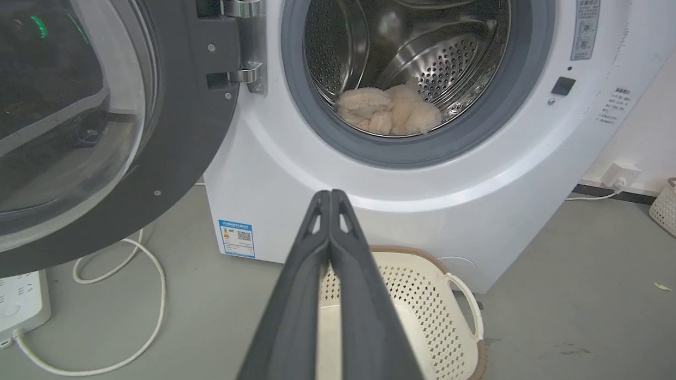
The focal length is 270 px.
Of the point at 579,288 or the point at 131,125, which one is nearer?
the point at 131,125

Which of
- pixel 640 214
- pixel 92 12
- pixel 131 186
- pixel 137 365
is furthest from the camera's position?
pixel 640 214

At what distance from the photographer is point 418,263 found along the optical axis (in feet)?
1.762

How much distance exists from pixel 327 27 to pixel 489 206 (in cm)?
56.1

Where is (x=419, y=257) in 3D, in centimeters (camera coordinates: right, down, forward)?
(16.4, 13.5, 53.0)

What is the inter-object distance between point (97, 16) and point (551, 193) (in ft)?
2.047

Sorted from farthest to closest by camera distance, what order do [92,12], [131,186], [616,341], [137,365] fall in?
[616,341] > [137,365] > [131,186] > [92,12]

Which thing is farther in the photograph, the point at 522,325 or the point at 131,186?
the point at 522,325

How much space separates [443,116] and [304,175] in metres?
0.280

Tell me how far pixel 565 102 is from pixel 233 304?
679 millimetres

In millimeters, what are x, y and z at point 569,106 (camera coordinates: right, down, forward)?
(329, -120, 370)

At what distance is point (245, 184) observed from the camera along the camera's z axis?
484 mm

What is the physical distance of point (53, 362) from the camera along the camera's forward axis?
43.3 cm

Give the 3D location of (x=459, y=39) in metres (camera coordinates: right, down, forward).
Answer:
(0.313, -0.388, 0.691)

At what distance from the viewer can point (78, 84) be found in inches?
10.05

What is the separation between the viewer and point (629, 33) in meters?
0.298

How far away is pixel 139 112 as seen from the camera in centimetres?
28.4

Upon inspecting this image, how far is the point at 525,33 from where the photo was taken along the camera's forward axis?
0.335 m

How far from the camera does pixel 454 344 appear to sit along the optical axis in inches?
17.70

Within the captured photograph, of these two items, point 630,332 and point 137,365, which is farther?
point 630,332

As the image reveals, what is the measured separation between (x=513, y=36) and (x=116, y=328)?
823mm

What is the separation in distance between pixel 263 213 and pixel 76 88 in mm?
322

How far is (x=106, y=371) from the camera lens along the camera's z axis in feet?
1.432
